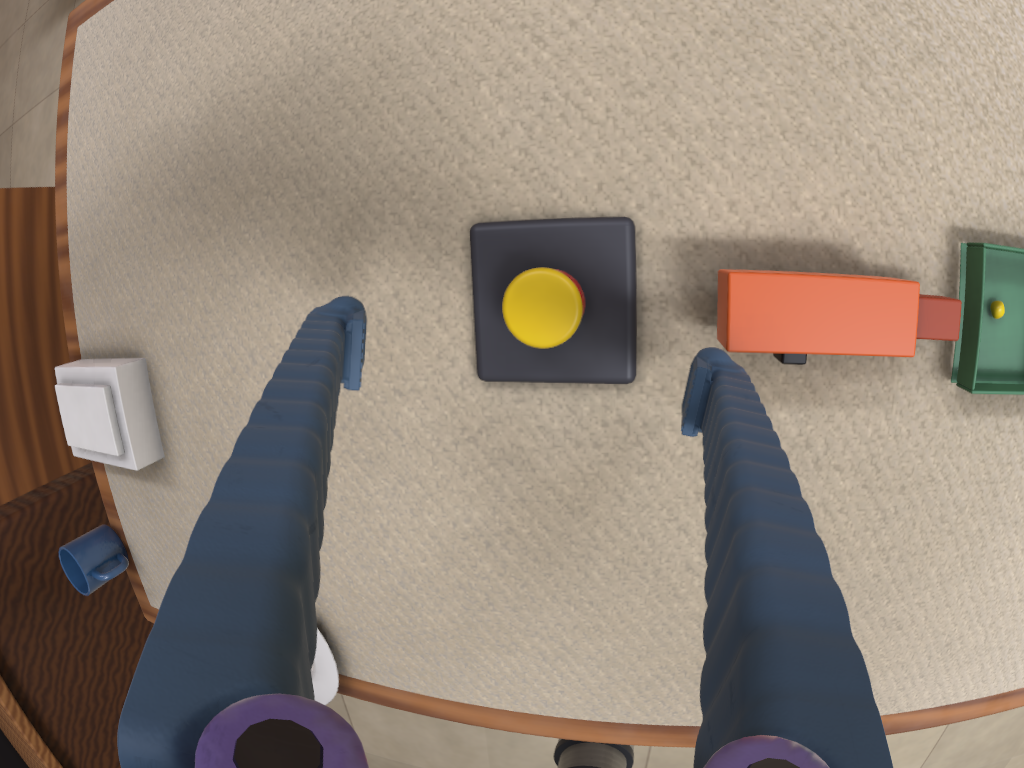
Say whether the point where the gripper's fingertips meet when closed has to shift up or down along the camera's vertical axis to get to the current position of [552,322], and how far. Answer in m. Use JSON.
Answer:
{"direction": "up", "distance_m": 0.025}

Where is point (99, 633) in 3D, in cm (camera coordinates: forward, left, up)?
(122.6, 134.3, -81.2)

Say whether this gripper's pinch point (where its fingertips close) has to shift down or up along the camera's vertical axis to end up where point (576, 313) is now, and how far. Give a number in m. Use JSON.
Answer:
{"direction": "up", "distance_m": 0.030}

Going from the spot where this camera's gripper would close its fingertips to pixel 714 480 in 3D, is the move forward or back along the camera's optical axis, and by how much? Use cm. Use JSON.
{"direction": "back", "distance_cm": 13.4}

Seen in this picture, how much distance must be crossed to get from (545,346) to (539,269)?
49 millimetres

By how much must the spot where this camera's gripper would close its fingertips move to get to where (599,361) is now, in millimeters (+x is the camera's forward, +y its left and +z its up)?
(70, -53, 2)

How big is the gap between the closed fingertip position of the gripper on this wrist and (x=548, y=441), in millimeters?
122

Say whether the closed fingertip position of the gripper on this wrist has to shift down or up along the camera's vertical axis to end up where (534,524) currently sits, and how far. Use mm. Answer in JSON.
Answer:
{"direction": "down", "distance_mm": 130}

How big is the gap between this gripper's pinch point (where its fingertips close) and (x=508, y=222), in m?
0.120

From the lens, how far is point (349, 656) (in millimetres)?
532

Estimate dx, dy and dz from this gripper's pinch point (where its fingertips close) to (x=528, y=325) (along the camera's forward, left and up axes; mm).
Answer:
(35, -2, 24)

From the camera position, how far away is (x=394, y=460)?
447 mm

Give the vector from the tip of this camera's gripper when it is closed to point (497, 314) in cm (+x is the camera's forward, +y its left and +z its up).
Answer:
(8.0, 1.9, 3.7)

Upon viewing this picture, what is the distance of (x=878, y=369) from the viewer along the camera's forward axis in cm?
33.2

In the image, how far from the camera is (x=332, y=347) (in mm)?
211

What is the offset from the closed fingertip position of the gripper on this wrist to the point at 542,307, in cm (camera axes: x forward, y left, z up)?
(3.0, -1.0, 3.5)

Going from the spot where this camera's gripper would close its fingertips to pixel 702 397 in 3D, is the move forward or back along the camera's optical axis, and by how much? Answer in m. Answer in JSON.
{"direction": "back", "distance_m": 0.041}

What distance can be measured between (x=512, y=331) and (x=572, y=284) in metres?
0.049

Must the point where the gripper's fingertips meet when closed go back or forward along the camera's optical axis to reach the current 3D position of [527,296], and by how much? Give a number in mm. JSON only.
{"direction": "forward", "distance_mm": 31}

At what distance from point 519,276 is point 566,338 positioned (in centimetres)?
4.9
